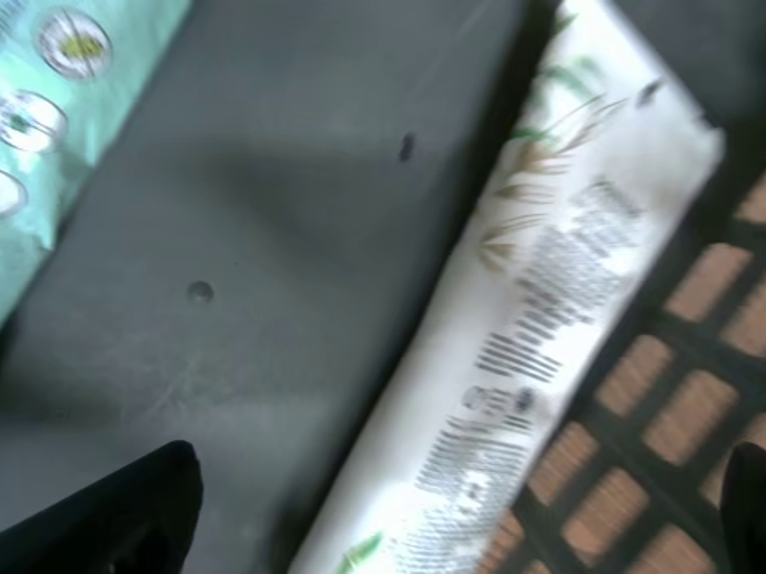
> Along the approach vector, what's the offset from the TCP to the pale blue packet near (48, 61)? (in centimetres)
5.1
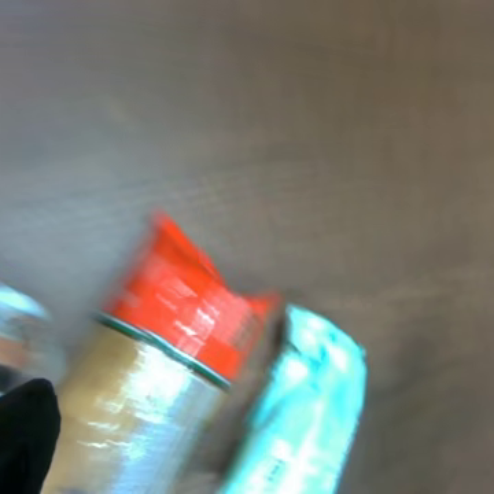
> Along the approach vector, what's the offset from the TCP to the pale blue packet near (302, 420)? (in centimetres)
12.8
